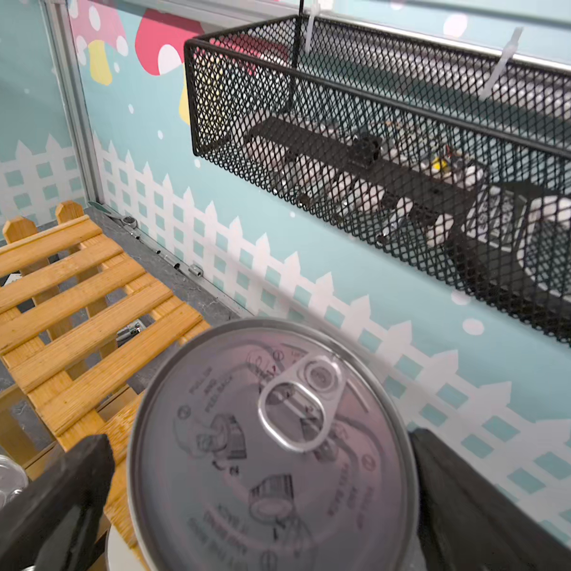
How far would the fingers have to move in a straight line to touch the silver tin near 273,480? 0.6 in from the fingertips.
